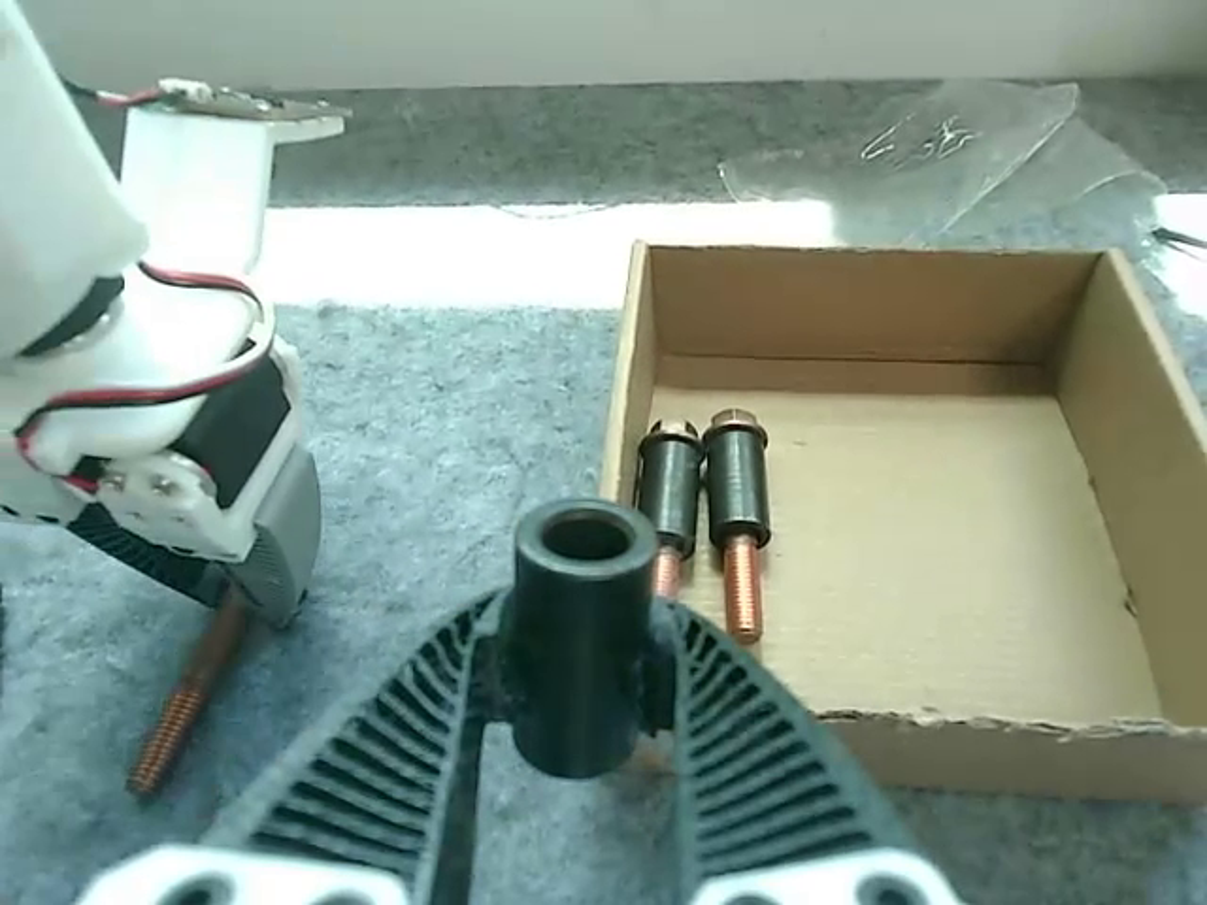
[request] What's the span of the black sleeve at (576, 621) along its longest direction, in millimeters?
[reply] Roughly 37 mm.
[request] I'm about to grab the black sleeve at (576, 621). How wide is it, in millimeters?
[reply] I'd say 19 mm.
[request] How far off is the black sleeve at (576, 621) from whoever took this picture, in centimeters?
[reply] I'd say 10.1 cm.
